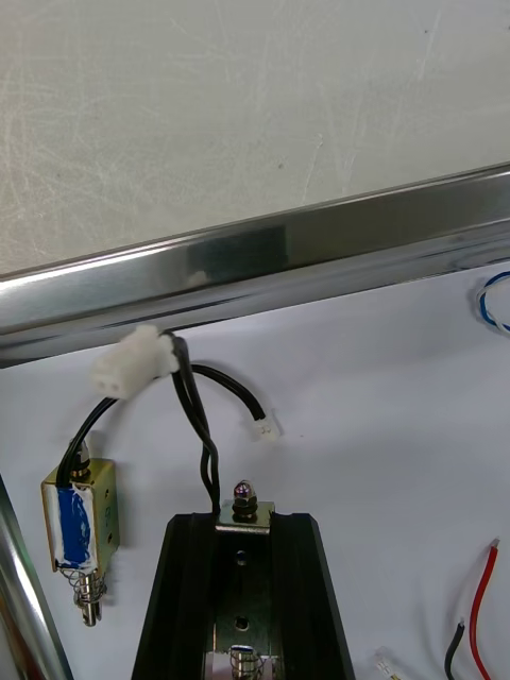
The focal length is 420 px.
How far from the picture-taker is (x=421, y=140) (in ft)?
0.366

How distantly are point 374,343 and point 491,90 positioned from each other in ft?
0.243

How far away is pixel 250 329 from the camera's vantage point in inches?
4.65

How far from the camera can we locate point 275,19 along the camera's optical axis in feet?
0.343

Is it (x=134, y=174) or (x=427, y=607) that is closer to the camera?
(x=134, y=174)

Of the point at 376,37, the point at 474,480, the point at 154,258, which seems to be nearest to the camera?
the point at 154,258

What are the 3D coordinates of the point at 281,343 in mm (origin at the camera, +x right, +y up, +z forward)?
(10, -4, 119)

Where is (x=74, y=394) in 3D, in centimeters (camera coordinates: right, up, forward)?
(-4.9, -1.9, 12.0)

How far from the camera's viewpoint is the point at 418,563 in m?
0.135

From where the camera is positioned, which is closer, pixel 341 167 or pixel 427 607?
pixel 341 167

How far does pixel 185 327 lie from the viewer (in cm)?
11.7

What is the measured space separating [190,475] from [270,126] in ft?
0.333

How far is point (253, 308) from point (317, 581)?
0.066 m

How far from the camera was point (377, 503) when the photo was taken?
130mm

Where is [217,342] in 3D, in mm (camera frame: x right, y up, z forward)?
(-8, -4, 118)

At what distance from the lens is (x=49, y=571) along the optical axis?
0.431ft

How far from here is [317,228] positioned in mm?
85

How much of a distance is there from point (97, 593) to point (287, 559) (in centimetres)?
7.4

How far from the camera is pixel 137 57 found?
105 mm

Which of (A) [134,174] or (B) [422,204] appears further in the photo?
(A) [134,174]

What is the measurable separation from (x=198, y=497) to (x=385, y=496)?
5.8 cm

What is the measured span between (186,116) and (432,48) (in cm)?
6.7

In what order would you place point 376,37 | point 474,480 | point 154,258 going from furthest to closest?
1. point 474,480
2. point 376,37
3. point 154,258
